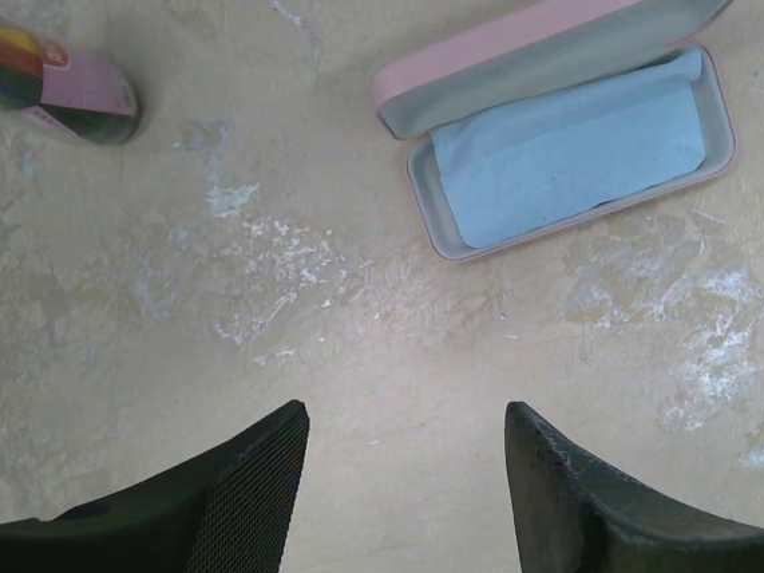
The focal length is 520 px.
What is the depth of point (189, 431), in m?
0.324
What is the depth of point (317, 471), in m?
0.320
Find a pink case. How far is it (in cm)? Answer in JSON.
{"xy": [551, 46], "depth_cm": 21.4}
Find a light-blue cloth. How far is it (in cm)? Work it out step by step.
Pixel: (530, 164)
Edge pixels: (445, 194), (695, 104)
Span in pixels = √((695 - 445)² + (194 - 104)²) = 266 px
Real span ≈ 13.6 cm
Depth = focal length · real span / span in pixels = 520 · 13.6 / 266 = 26.6 cm
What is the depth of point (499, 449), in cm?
30.8
